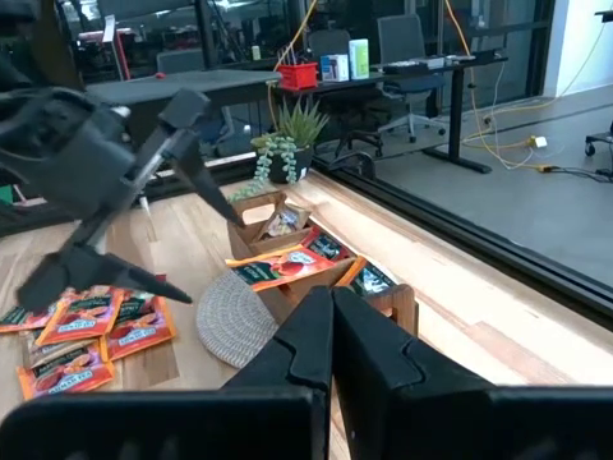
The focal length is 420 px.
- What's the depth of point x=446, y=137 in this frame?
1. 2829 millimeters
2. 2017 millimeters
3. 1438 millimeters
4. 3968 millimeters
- 4
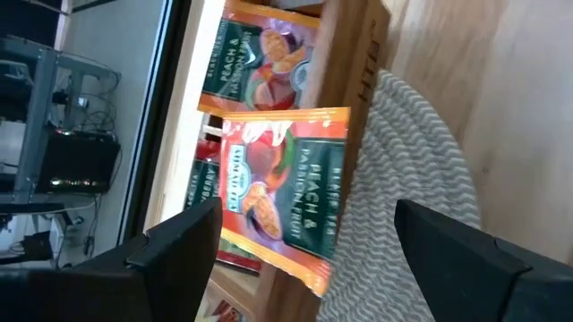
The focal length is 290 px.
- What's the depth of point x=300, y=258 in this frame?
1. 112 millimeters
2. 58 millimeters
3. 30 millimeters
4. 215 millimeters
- 1
